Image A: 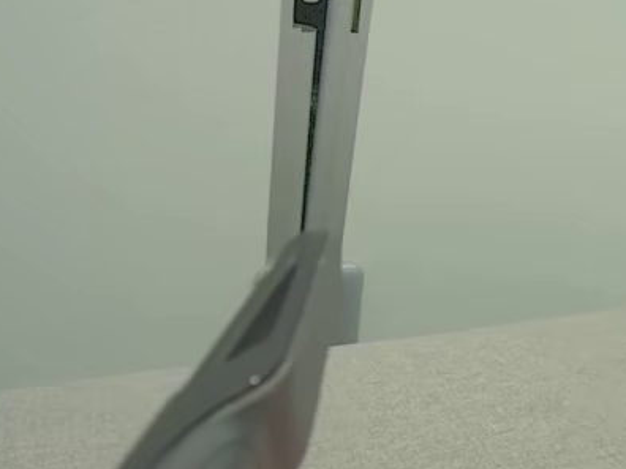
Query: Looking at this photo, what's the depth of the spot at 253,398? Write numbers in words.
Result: Three inches.
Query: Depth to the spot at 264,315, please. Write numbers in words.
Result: Four inches.
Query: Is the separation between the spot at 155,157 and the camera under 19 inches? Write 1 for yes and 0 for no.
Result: 0
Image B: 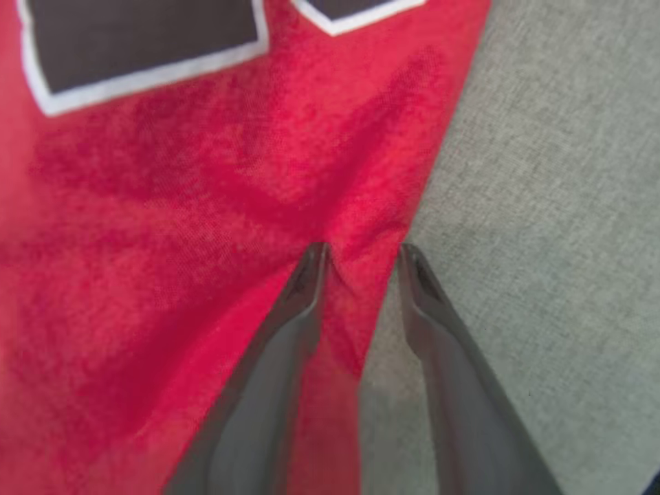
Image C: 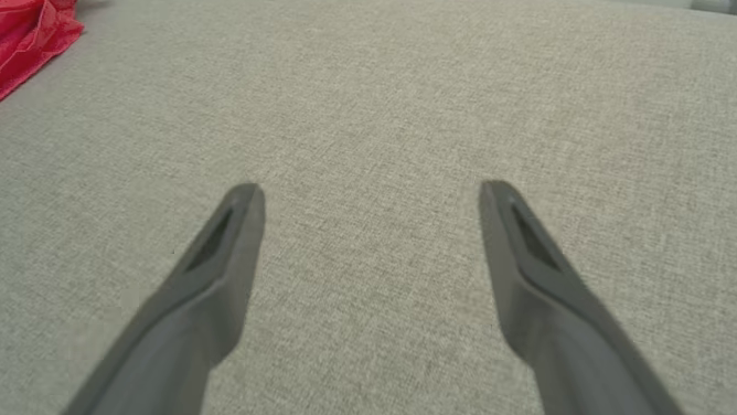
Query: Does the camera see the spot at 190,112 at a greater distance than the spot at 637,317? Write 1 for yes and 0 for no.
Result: 1
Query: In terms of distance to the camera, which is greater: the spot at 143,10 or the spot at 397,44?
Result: The spot at 143,10.
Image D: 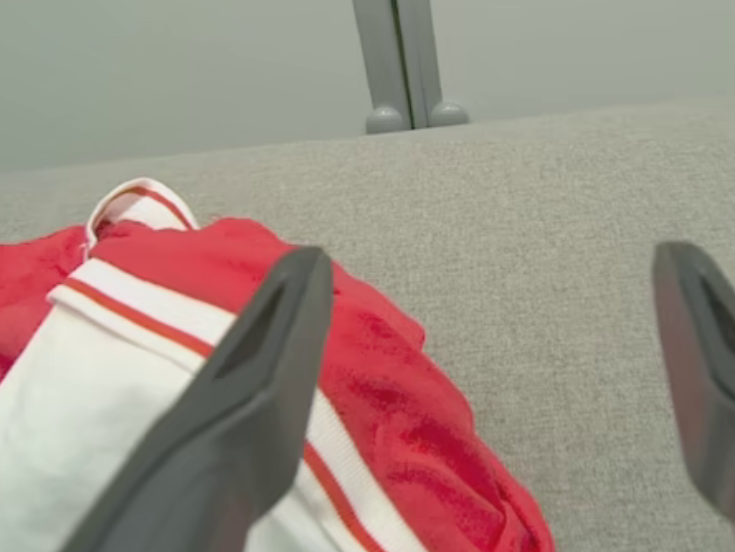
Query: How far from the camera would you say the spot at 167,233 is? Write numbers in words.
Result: Ten inches.
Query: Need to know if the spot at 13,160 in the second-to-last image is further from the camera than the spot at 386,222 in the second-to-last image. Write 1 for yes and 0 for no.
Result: 1
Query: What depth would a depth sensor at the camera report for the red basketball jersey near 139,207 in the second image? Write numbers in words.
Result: Four inches.
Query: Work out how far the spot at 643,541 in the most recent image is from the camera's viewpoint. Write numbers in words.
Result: Nine inches.
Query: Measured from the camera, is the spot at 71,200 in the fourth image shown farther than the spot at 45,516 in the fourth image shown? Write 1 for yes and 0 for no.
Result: 1
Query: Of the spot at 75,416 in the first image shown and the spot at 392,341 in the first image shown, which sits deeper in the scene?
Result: The spot at 392,341 in the first image shown.
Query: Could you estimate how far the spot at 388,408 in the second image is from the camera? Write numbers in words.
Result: Four inches.
